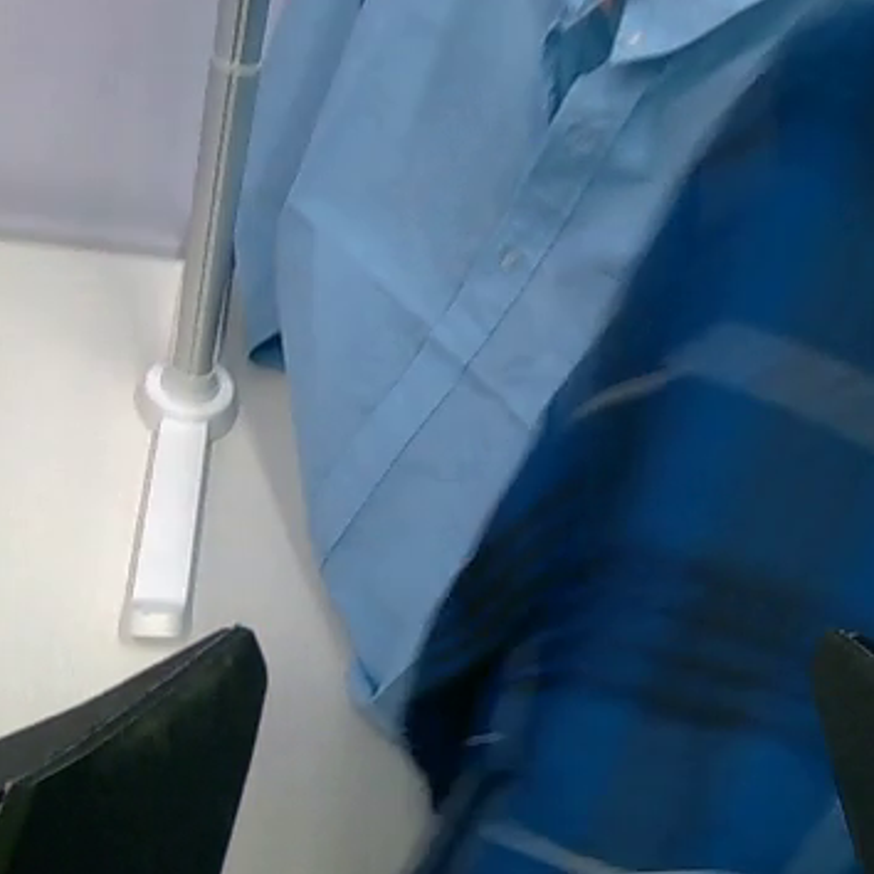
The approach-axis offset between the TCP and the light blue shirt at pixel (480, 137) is 15.5 inches.
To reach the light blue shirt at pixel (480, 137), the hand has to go left.
